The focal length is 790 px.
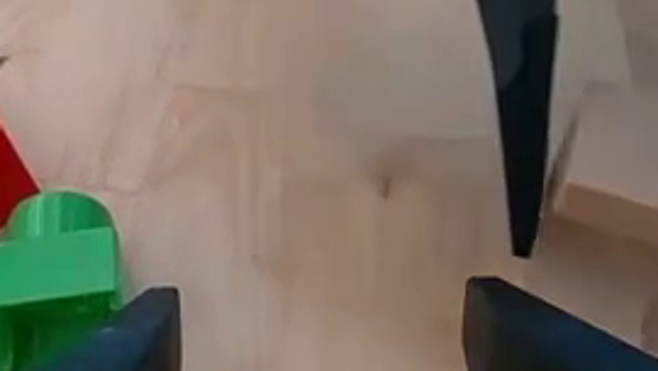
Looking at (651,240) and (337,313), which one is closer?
(651,240)

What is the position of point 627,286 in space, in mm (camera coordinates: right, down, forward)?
(74, 26, 208)

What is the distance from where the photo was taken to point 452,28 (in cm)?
26.8

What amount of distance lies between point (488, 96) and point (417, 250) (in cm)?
6.3

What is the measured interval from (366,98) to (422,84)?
0.019 metres

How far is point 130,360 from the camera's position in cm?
7.9

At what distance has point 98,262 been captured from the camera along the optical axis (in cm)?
16.6

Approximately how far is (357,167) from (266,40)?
0.197 feet

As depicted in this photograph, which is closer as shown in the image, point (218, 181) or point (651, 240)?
point (651, 240)

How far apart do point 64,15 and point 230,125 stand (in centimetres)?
7.8

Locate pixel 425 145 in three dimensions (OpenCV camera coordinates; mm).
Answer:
(27, -12, 235)

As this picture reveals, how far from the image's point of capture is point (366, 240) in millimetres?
212

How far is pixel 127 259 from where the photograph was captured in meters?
0.203

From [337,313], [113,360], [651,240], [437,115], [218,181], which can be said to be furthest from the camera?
[437,115]

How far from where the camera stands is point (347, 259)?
0.207 metres

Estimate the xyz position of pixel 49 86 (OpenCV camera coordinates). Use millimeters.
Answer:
(-88, -31, 241)

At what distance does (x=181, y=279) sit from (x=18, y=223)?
0.143ft

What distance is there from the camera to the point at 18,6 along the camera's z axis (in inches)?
10.45

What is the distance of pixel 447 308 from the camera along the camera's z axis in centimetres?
20.0

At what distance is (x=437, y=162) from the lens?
0.231 metres

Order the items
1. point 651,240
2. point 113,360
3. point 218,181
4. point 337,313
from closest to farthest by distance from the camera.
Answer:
1. point 113,360
2. point 651,240
3. point 337,313
4. point 218,181

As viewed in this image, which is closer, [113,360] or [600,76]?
[113,360]

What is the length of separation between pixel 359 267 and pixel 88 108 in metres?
0.097
